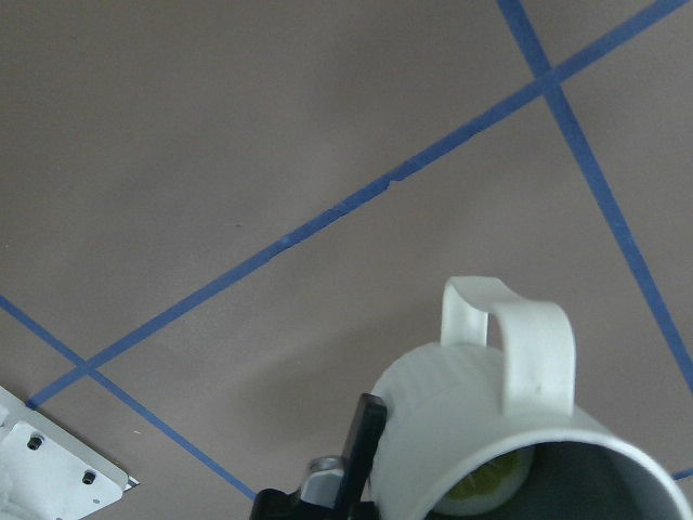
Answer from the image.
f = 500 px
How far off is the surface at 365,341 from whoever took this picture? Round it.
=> 38 centimetres
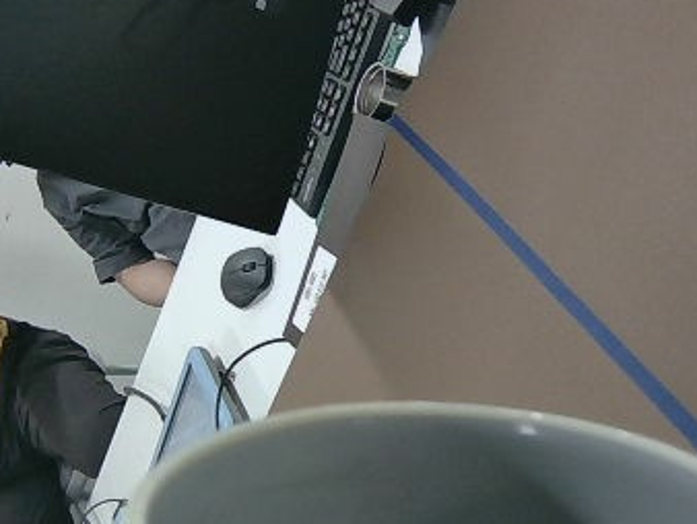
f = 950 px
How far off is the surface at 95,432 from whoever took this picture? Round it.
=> 177 centimetres
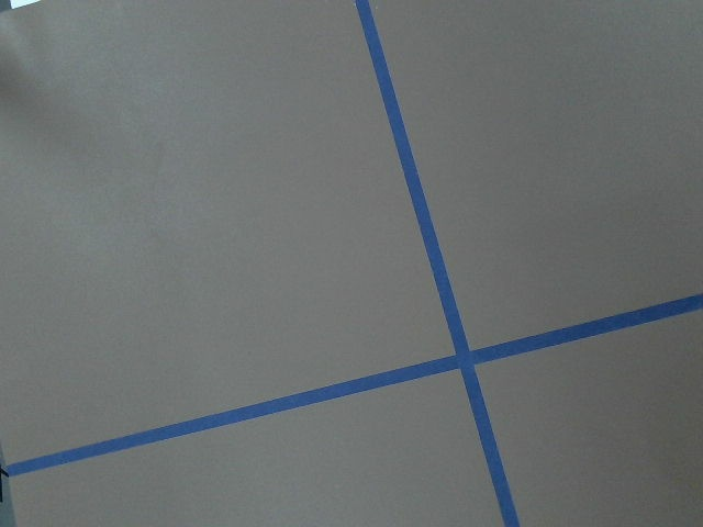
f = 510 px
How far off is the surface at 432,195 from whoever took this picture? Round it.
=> 38 centimetres
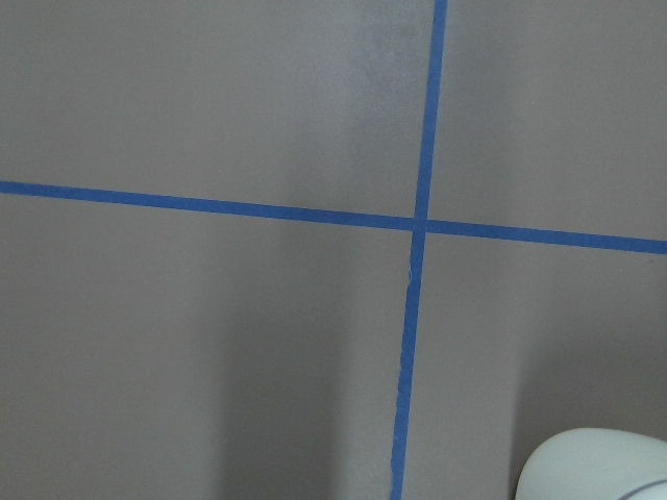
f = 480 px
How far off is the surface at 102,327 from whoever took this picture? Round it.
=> 38 centimetres
